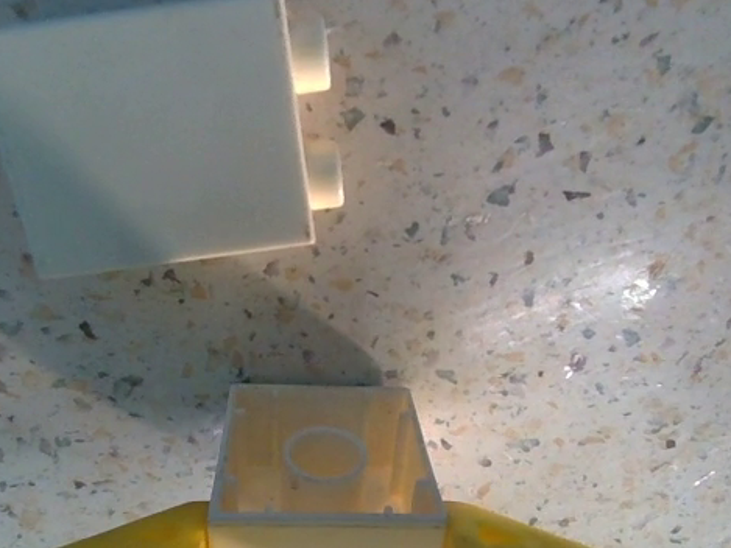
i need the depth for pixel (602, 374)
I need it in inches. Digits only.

4.4

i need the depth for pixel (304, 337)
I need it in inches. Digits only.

4.1

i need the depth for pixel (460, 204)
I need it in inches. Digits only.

3.9

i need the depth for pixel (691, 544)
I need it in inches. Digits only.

5.0

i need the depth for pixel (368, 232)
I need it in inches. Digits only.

3.9

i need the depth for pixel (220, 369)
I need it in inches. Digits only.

4.1

